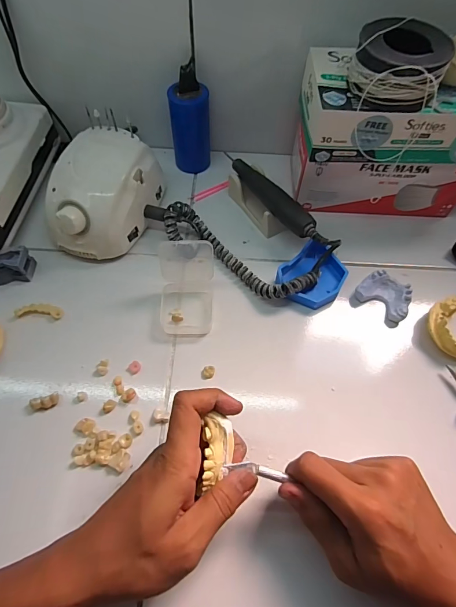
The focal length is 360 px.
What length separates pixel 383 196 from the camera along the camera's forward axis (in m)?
0.441

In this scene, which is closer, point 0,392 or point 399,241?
point 0,392

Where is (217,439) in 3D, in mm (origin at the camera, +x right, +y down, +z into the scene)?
(-8, 105, 281)

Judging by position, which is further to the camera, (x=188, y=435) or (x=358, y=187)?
(x=358, y=187)

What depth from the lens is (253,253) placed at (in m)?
0.449

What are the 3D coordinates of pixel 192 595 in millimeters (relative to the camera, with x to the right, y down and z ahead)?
(-28, 229, 284)

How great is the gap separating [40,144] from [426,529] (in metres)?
0.558

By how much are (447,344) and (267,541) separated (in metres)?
0.253

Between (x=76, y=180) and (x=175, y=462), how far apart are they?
12.23 inches

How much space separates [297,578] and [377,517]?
0.100 meters

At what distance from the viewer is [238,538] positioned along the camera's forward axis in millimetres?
301

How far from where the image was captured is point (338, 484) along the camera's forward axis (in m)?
0.253

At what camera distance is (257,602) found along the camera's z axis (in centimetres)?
28.1

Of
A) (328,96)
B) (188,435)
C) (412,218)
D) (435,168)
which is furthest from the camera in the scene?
(412,218)

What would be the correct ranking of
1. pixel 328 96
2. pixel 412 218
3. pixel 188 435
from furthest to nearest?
pixel 412 218 → pixel 328 96 → pixel 188 435

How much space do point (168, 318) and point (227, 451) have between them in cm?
16.6

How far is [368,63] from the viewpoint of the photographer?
325 millimetres

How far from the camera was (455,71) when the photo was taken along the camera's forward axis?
13.77 inches

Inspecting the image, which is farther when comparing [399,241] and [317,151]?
[399,241]

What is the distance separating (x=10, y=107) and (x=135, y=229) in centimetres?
21.9

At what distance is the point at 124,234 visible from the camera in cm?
41.6

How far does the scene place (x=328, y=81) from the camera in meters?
0.366

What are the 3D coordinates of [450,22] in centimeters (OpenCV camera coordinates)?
(29.0, -36.6, 47.3)
